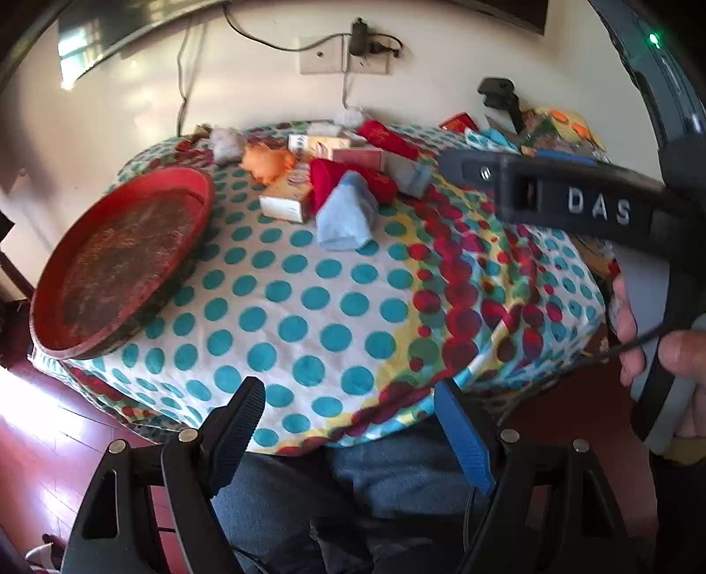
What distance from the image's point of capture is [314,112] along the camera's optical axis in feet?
1.510

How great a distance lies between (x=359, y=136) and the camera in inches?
13.14

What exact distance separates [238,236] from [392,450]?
272 mm

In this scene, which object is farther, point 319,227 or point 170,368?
point 319,227

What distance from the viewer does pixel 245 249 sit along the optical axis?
0.264m

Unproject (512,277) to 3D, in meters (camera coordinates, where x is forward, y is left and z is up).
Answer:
(0.251, -0.175, 0.029)

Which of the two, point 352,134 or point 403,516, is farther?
point 352,134

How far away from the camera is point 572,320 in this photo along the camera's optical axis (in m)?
0.222

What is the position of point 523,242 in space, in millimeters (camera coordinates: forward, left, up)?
(278, -216, 78)

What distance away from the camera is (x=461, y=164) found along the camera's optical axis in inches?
4.12

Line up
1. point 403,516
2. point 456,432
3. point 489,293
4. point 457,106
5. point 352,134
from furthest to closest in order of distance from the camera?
point 457,106
point 352,134
point 489,293
point 403,516
point 456,432

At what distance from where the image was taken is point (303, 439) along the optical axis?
217 millimetres

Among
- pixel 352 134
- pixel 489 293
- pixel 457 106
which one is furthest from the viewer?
pixel 457 106

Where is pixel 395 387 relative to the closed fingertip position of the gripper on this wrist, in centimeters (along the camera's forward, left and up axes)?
(6.8, -3.6, -2.8)

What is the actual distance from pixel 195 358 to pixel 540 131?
0.710 metres

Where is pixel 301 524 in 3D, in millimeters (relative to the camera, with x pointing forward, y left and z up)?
(183, 43, -198)

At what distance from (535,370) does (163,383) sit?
1.152ft

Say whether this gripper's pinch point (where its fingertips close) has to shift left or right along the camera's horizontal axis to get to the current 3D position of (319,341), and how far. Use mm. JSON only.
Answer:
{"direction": "left", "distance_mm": 23}

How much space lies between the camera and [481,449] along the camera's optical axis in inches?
2.55

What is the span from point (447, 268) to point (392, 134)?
9.42 inches

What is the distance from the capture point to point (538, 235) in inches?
11.63

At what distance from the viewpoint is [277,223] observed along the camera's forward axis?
286 millimetres

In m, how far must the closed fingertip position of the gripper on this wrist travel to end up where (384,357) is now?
0.078

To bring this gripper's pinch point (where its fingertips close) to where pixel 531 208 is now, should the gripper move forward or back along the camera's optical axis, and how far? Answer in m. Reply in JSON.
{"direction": "back", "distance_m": 0.059}

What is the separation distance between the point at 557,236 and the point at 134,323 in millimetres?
526

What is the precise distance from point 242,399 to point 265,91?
58.1 cm

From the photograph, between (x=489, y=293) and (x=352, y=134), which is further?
(x=352, y=134)
